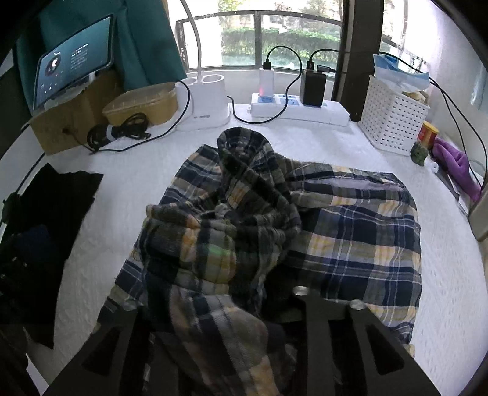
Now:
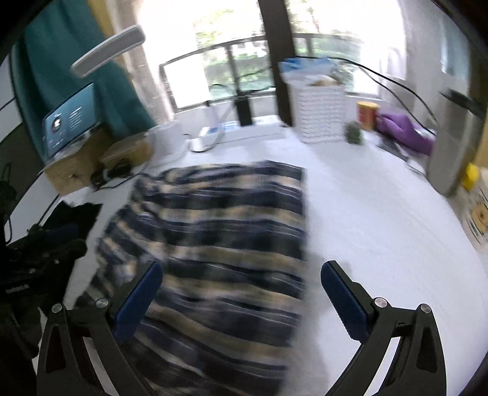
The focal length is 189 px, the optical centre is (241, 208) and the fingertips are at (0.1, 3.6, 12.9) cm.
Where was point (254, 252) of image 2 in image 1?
[396, 308]
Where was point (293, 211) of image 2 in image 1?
[418, 253]
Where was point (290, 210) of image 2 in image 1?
[417, 252]
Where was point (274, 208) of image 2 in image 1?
[412, 251]
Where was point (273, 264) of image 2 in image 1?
[408, 319]
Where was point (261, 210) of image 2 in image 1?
[405, 254]
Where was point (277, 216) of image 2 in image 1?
[413, 262]
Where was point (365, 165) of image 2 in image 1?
[429, 193]
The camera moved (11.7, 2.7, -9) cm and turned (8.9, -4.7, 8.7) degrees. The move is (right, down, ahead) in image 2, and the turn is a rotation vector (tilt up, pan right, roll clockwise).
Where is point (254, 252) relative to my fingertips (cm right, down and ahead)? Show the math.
Match in image 1: (396, 308)
Lens distortion: too large to triangulate
Depth by eye ≈ 16.2 cm
Right of the camera = (x - centre x) · depth / focal length = (254 - 241) · 16.2 / 189 = 1.1 cm
Down from the camera = (y - centre y) · depth / focal length = (252 - 208) · 16.2 / 189 = 3.8 cm
Offset = (right, down, depth) - fingertips = (1.1, 3.8, 16.2) - (0.1, 3.6, 12.9) = (1.0, 0.2, 3.3) cm
Is that point where the fingertips would close? no
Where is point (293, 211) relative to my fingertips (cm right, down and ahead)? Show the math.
Match in image 1: (418, 253)
Lens distortion: too large to triangulate
Depth by eye ≈ 18.6 cm
Right of the camera = (x - centre x) · depth / focal length = (293 - 241) · 18.6 / 189 = 5.1 cm
Down from the camera = (y - centre y) · depth / focal length = (211 - 208) · 18.6 / 189 = 0.3 cm
Offset = (right, down, depth) - fingertips = (5.1, 0.3, 18.6) - (0.1, 3.6, 12.9) = (5.0, -3.3, 5.7) cm
Is that point where the fingertips would close? no
